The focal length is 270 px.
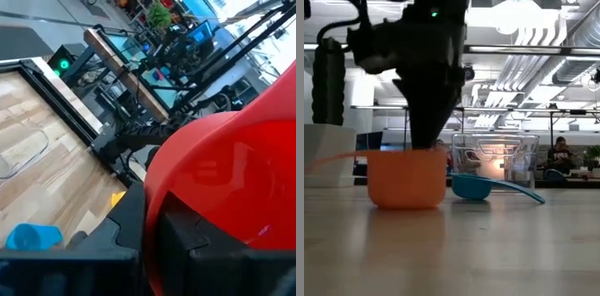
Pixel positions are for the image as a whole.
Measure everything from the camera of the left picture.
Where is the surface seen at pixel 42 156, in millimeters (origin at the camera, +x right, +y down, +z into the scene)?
(-252, 21, 614)

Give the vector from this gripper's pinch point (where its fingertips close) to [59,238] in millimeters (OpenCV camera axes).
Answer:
(-170, 153, 385)

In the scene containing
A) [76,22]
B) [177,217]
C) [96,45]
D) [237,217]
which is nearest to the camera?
[177,217]

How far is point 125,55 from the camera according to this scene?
1.903 m

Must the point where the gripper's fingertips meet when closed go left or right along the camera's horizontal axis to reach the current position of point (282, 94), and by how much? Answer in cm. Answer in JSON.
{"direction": "right", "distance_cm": 4.3}

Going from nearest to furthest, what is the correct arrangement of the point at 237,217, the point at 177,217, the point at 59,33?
the point at 177,217 < the point at 237,217 < the point at 59,33

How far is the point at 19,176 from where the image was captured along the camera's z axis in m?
0.524

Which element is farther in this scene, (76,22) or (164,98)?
(76,22)

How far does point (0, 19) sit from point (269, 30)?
8.436 feet

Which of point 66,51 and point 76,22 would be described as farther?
point 76,22

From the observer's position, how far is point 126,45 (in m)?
2.084

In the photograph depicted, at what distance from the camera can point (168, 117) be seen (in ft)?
6.011

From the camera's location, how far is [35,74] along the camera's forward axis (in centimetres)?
78.4

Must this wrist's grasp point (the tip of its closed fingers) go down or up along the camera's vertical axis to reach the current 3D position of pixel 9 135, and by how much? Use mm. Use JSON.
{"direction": "up", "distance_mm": 48}

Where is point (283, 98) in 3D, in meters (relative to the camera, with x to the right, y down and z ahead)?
(0.043, -0.016, 0.090)

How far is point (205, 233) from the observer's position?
0.067 meters

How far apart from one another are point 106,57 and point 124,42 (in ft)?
1.629

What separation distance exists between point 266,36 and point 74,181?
4.750ft

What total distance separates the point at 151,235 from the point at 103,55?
1753 mm

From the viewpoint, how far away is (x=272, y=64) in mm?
4569

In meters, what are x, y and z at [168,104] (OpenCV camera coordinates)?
(0.141, -0.317, 1.950)

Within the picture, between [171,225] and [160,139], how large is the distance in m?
0.541

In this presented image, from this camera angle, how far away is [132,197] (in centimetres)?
9.0

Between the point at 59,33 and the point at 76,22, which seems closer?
the point at 59,33

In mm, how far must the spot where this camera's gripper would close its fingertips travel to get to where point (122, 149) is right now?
686

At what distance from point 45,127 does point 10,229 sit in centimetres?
32.2

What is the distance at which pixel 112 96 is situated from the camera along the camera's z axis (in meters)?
2.720
